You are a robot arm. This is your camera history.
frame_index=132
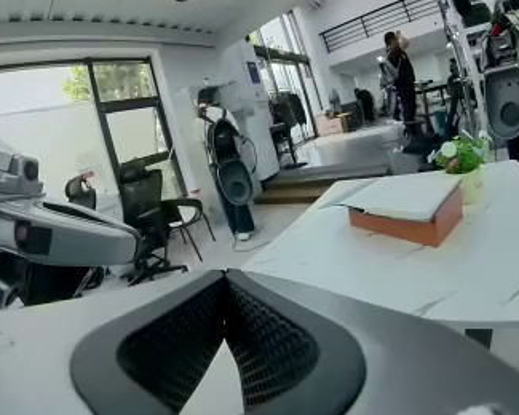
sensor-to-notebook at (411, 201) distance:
0.47m
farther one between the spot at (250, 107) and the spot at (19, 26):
the spot at (250, 107)
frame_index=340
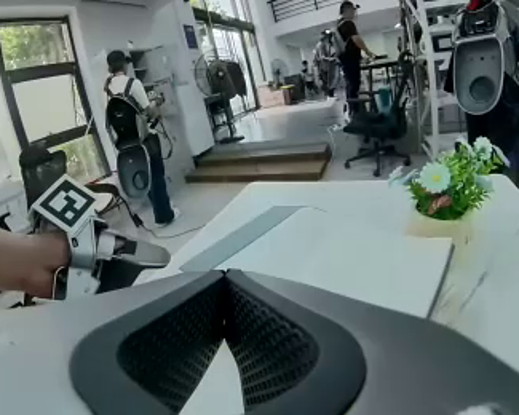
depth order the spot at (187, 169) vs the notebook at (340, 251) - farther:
the spot at (187, 169)
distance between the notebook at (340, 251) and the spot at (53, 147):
3.24m
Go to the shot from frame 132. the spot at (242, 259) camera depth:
2.22m
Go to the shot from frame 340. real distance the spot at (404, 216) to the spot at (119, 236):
0.50m
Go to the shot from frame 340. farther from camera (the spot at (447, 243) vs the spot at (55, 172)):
the spot at (55, 172)
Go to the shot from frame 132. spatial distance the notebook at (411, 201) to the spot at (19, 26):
3.35m
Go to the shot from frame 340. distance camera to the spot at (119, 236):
0.29m
